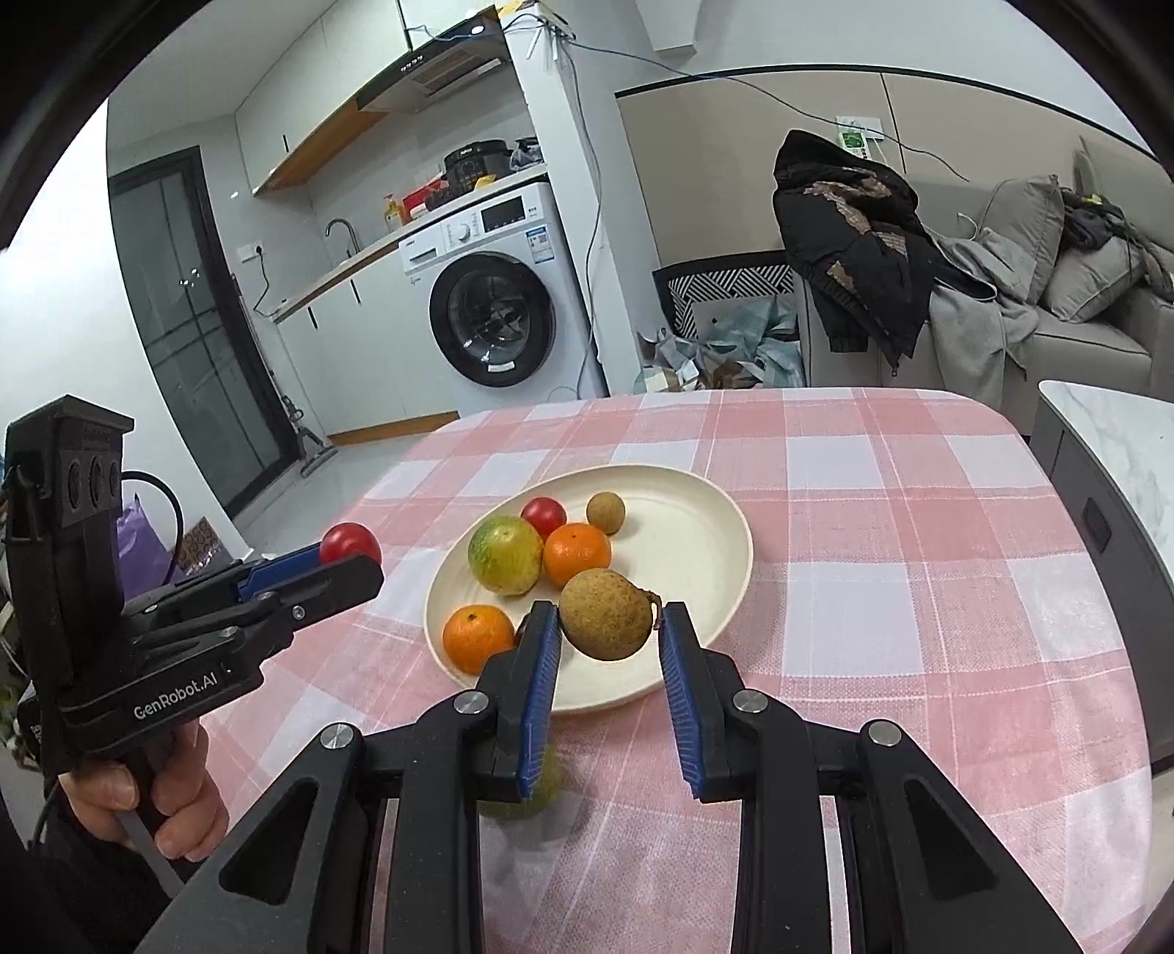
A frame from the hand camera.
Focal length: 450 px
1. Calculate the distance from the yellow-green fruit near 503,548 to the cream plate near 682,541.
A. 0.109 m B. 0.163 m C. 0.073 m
A
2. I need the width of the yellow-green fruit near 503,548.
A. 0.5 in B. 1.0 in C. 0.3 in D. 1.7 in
D
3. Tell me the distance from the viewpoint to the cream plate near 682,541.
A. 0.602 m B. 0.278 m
B
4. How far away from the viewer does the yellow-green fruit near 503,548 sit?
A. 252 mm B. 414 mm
A
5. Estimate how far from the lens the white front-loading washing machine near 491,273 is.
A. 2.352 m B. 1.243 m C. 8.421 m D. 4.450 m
B
